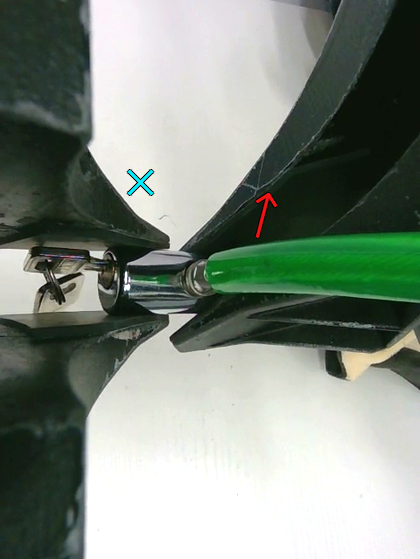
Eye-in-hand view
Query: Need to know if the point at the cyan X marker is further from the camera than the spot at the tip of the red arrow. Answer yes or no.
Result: yes
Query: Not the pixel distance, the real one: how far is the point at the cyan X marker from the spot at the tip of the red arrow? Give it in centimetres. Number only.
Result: 27.6
